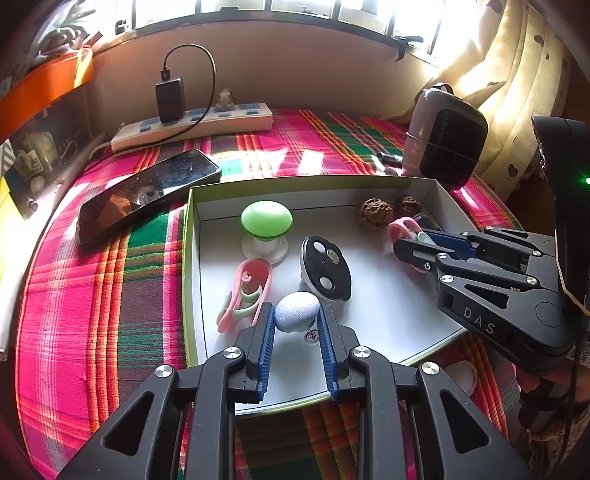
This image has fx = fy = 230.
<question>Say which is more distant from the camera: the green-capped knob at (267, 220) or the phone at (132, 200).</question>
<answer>the phone</answer>
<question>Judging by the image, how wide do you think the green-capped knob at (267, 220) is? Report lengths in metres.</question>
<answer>approximately 0.033 metres</answer>
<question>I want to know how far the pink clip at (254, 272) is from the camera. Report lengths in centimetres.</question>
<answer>approximately 13.5 centimetres</answer>
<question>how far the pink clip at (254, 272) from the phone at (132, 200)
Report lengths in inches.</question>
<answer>approximately 5.8 inches</answer>
